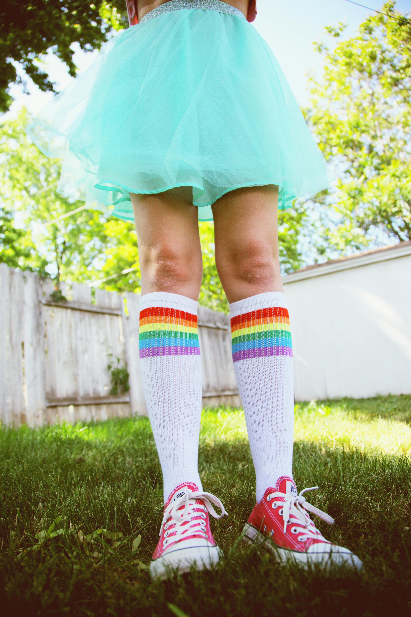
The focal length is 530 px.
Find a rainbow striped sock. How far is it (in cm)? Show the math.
Position in the image: (265, 382)
Endpoints: (257, 295), (272, 485)
Apparent size = sqrt((272 - 257)^2 + (485 - 295)^2) = 191 px
Physical size ≈ 29.4 cm
Distance = focal length * physical size / apparent size = 530 * 29.4 / 191 = 81.6 cm
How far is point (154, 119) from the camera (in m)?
0.844
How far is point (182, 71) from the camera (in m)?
0.891
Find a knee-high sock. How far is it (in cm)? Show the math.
Position in the image: (172, 382)
Endpoints: (164, 292), (164, 501)
Apparent size = 501 - 292 = 209 px
Physical size ≈ 31.4 cm
Distance = focal length * physical size / apparent size = 530 * 31.4 / 209 = 79.6 cm
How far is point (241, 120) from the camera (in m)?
0.857
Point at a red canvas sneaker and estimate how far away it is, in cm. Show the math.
Position in the image: (293, 529)
Endpoints: (256, 504), (360, 568)
Apparent size = sqrt((360 - 256)^2 + (568 - 504)^2) = 122 px
Physical size ≈ 15.6 cm
Distance = focal length * physical size / apparent size = 530 * 15.6 / 122 = 67.8 cm
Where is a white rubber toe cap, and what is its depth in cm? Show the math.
Position in the image: (185, 558)
Endpoints: (150, 569), (218, 548)
Apparent size = sqrt((218 - 150)^2 + (569 - 548)^2) = 71 px
Physical size ≈ 8.4 cm
Distance = focal length * physical size / apparent size = 530 * 8.4 / 71 = 62.7 cm
